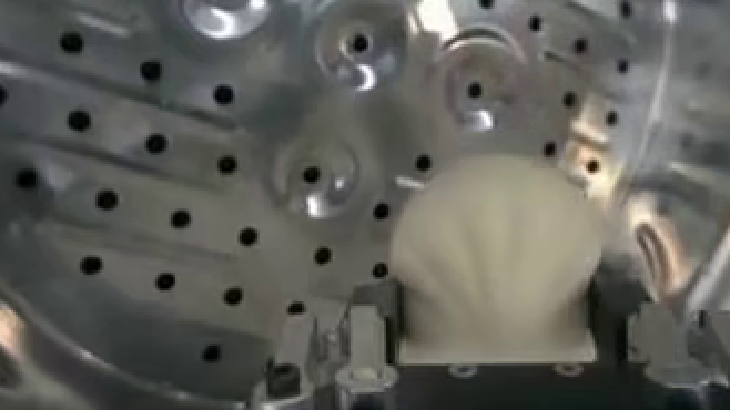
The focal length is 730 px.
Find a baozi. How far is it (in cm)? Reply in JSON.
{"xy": [489, 255], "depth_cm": 21.4}
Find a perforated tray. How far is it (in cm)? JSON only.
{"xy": [174, 63], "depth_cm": 24.3}
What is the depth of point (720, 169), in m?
0.294
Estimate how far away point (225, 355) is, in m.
0.268
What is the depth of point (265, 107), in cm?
25.9
